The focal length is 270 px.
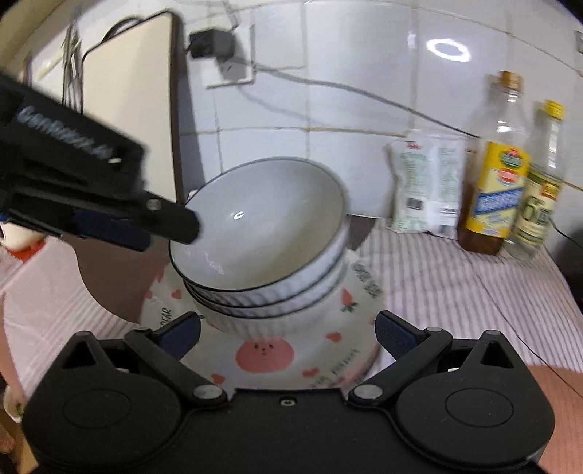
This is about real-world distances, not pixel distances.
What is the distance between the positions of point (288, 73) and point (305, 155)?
13.4 cm

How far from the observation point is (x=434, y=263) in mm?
313

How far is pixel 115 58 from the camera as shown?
0.348m

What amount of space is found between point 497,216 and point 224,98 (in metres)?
0.451

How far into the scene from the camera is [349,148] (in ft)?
1.265

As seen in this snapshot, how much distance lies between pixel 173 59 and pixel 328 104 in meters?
0.260

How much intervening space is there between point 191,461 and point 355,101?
1.353 feet

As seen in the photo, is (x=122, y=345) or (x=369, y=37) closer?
(x=122, y=345)

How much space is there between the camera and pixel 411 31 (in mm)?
252

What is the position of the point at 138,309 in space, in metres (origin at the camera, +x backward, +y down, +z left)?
(-0.249, 0.057, 0.152)

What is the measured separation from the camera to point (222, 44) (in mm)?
295

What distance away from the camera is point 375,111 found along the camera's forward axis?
1.118 ft

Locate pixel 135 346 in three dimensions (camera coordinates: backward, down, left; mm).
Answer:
(-75, 30, 49)

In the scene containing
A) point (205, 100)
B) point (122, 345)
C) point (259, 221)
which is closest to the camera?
point (122, 345)

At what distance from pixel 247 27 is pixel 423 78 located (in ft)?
0.881

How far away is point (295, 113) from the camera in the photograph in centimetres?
37.7

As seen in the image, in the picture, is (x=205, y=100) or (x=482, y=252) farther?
(x=205, y=100)

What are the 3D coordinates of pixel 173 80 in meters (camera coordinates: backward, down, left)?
(-0.346, -0.273, 0.180)

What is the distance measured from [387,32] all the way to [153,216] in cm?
37.7

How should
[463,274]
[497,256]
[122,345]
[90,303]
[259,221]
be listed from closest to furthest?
[122,345]
[259,221]
[90,303]
[463,274]
[497,256]

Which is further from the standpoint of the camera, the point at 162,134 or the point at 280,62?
the point at 162,134

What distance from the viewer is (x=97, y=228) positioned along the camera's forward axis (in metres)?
0.134

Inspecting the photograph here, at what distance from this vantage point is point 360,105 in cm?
34.3
